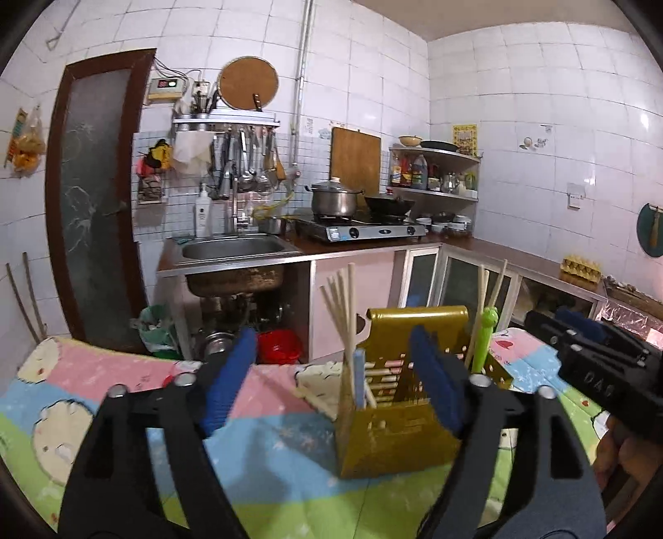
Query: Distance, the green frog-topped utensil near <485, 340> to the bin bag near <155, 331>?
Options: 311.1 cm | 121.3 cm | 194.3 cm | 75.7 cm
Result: 121.3 cm
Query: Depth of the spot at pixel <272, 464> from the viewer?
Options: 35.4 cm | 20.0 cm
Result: 20.0 cm
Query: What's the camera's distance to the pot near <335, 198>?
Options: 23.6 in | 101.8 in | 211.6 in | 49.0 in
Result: 49.0 in
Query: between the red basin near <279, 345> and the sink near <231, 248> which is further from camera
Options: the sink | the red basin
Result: the red basin
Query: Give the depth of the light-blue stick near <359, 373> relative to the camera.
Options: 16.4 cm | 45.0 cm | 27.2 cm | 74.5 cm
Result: 16.4 cm
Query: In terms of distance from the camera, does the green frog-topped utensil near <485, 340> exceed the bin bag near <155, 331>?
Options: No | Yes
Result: No
